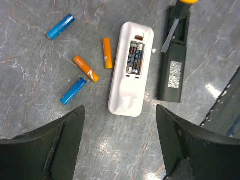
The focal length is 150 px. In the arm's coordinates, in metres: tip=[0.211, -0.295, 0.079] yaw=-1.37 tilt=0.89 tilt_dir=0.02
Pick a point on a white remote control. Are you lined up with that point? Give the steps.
White remote control: at (127, 83)
Where the gripper would land if it went straight down: (111, 104)
Offset right in the picture ≈ 0.022 m
Offset up in the picture ≈ 0.029 m
Picture right, in the arm's axes = (cos(yaw), sin(yaw)) = (cos(-1.37), sin(-1.37)) = (0.199, -0.980)
Picture up, in the arm's axes = (-sin(yaw), cos(yaw)) = (0.980, 0.199)
Move = offset right × picture right + offset up × picture up = 0.022 × (0.199, -0.980) + 0.029 × (0.980, 0.199) = (0.033, -0.016) m
New position = tip + move = (0.211, -0.295) + (0.033, -0.016) = (0.244, -0.311) m
Distance to move = √(0.033² + (-0.016)²) = 0.037 m
Lined up (within 0.02 m)? 0.037 ≥ 0.02, so no
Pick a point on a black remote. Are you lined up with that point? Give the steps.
Black remote: at (174, 71)
Where the gripper would land if it went straight down: (111, 104)
Offset right in the picture ≈ 0.099 m
Offset up in the picture ≈ 0.049 m
Picture right, in the arm's axes = (cos(yaw), sin(yaw)) = (cos(-1.37), sin(-1.37)) = (0.199, -0.980)
Picture up, in the arm's axes = (-sin(yaw), cos(yaw)) = (0.980, 0.199)
Move = offset right × picture right + offset up × picture up = 0.099 × (0.199, -0.980) + 0.049 × (0.980, 0.199) = (0.068, -0.087) m
New position = tip + move = (0.211, -0.295) + (0.068, -0.087) = (0.279, -0.382) m
Distance to move = √(0.068² + (-0.087)²) = 0.110 m
Lined up (within 0.02 m)? 0.110 ≥ 0.02, so no
